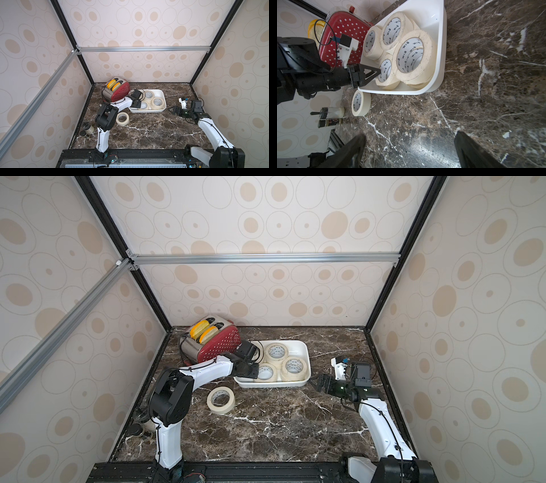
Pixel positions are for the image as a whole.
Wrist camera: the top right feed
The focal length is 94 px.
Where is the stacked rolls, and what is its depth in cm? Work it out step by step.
Pixel: (426, 43)
Edges: (413, 85), (414, 30)
Size in the image = √((414 - 413)² + (85 - 30)²) = 55 px
Real size ≈ 12.1 cm
Depth = focal length · real size / size in the image = 94 · 12.1 / 55 = 20.7 cm
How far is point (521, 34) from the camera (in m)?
0.163
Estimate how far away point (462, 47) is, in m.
0.222
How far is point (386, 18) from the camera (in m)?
0.333
